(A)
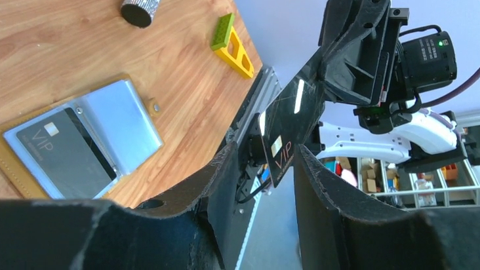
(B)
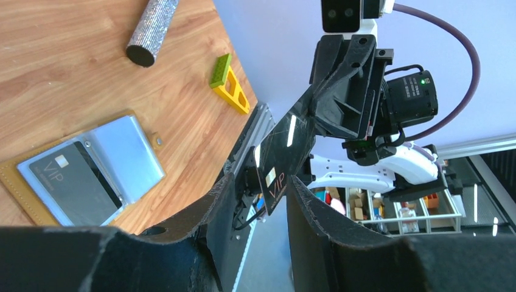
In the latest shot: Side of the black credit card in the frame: left.
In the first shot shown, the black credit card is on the left.
